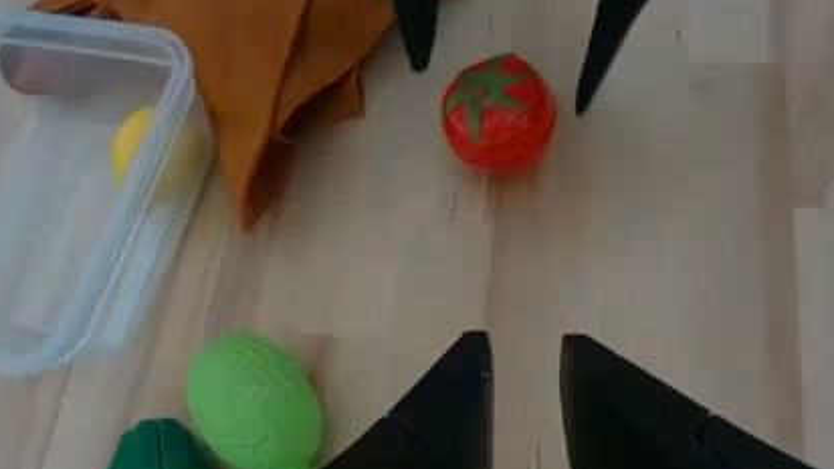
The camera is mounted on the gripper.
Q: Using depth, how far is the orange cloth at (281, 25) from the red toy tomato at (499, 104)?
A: I'd say 12.4 cm.
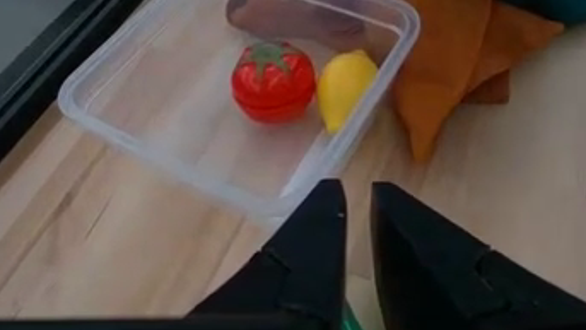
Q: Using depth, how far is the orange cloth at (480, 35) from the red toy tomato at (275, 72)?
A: I'd say 13.3 cm.
